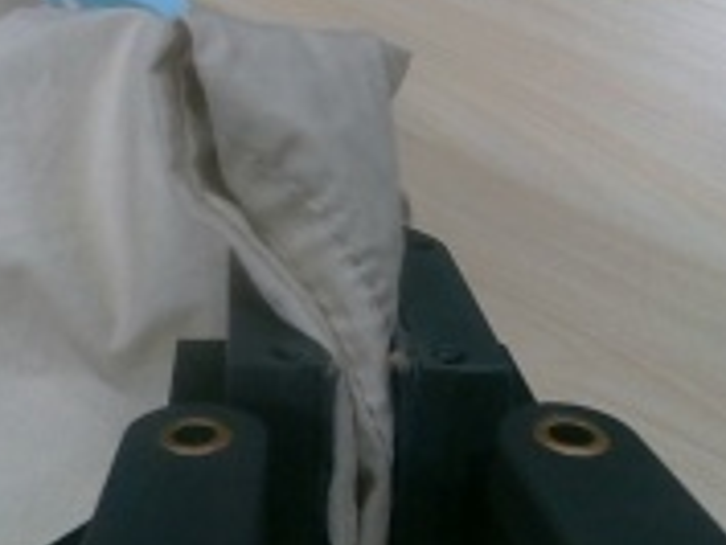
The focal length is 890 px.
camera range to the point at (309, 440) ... 8.0 centimetres
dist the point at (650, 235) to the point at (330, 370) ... 23.2 centimetres
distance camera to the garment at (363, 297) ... 9.0 centimetres
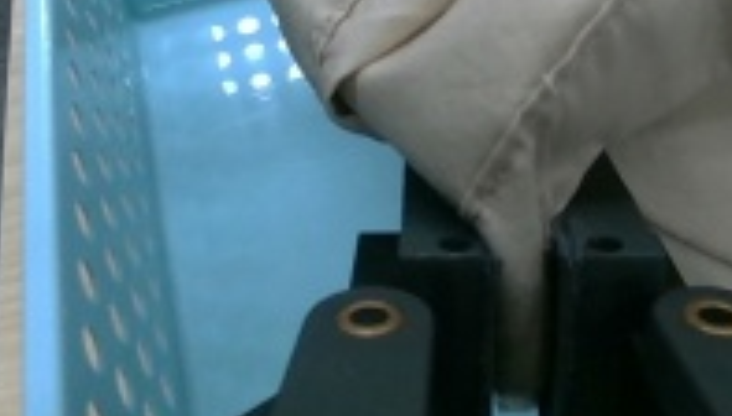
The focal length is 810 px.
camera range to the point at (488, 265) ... 8.1 centimetres
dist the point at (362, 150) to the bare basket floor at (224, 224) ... 5.0 centimetres
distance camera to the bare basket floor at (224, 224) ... 24.8 centimetres
